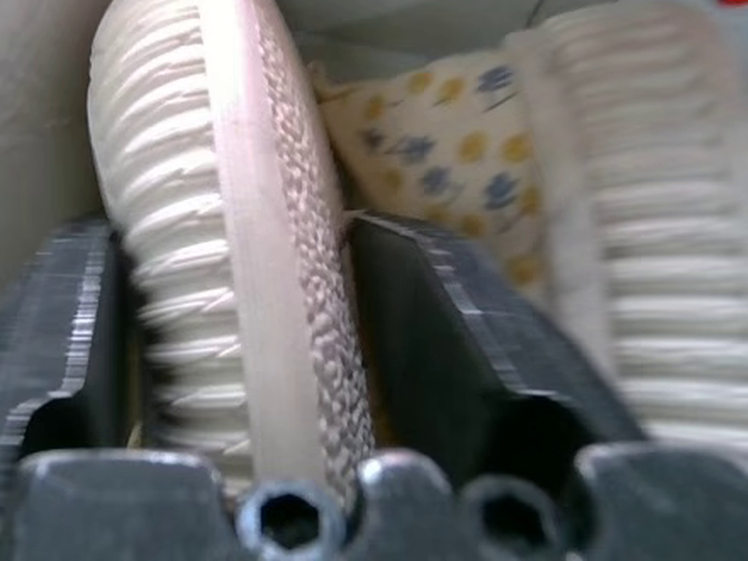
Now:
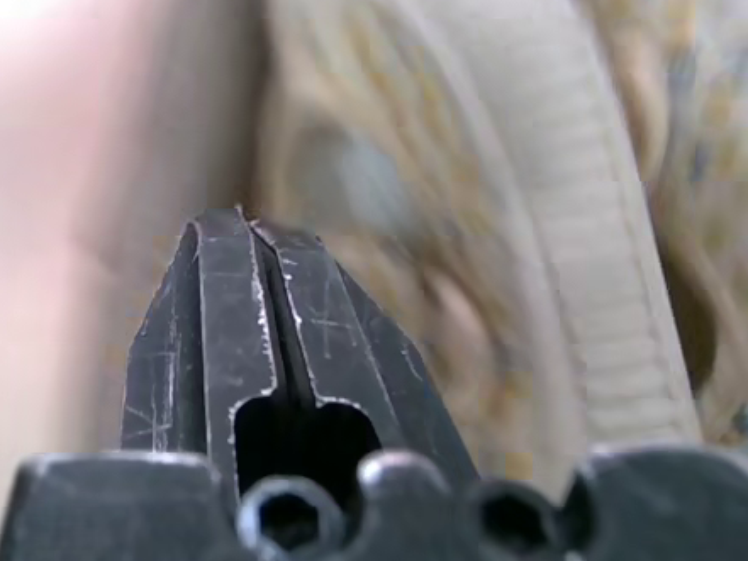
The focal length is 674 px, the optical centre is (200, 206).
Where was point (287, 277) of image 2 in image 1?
moved
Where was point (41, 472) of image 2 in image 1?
on the gripper
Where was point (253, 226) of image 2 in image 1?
moved
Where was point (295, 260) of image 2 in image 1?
moved
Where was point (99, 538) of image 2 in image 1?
on the gripper
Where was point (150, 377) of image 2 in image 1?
on the gripper
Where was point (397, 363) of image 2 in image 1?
on the gripper
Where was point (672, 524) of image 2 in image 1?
on the gripper
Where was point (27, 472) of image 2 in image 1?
on the gripper
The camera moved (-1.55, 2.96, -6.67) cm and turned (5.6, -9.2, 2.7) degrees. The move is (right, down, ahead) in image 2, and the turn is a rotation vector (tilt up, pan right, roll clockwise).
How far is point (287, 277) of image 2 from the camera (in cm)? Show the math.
In image 1: it moved, so can't triangulate
Depth ≈ 7.3 cm
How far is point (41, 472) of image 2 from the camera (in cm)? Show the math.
In image 1: it moves with the camera, so can't triangulate
Depth ≈ 4.7 cm
